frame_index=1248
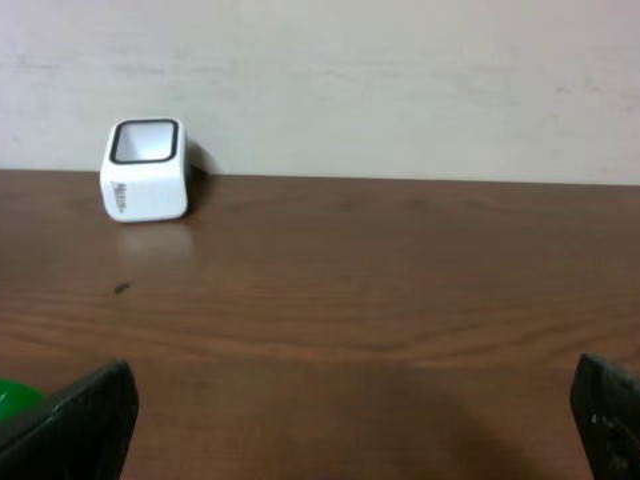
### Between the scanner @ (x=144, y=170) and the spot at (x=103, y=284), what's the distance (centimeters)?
13.9 cm.

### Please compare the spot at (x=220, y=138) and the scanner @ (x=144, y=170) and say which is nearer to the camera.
The scanner @ (x=144, y=170).

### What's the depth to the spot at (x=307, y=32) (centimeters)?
52.2 cm.

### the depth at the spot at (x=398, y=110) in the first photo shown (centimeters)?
56.0 cm.

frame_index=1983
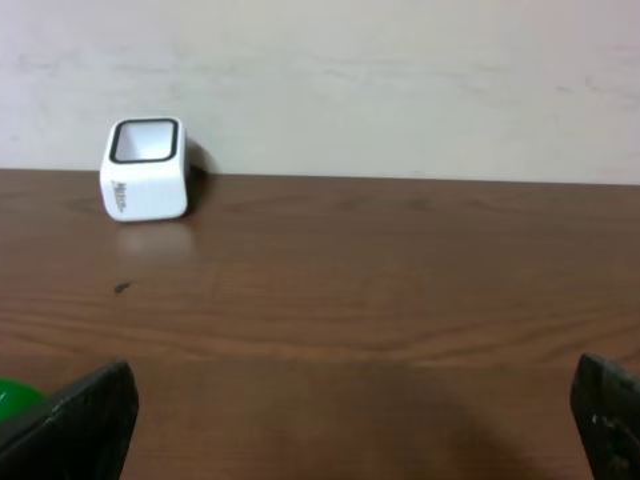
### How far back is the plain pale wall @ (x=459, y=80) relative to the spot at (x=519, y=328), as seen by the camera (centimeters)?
19.4 cm.

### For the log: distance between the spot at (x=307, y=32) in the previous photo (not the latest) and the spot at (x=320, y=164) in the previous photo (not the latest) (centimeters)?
16.9 cm.

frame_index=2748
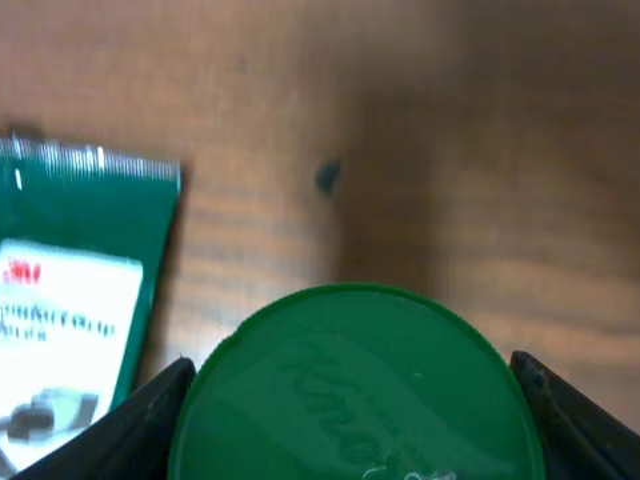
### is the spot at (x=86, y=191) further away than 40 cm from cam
No.

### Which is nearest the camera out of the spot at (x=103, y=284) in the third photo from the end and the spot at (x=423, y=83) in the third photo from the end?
The spot at (x=103, y=284) in the third photo from the end.

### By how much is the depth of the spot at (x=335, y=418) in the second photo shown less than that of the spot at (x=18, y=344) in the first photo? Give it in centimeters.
6.3 cm.

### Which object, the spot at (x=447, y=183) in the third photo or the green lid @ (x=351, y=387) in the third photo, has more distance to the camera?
The spot at (x=447, y=183) in the third photo.

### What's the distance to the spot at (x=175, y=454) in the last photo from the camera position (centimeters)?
7.0 cm.

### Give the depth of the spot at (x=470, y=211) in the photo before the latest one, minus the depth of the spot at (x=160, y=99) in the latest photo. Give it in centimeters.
32.4 cm.

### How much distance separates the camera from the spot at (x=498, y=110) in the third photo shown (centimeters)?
18.8 cm.

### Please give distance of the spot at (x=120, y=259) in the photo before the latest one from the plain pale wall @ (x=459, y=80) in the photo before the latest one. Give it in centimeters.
44.7 cm.

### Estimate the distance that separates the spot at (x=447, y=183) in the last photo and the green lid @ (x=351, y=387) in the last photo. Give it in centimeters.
13.5 cm.

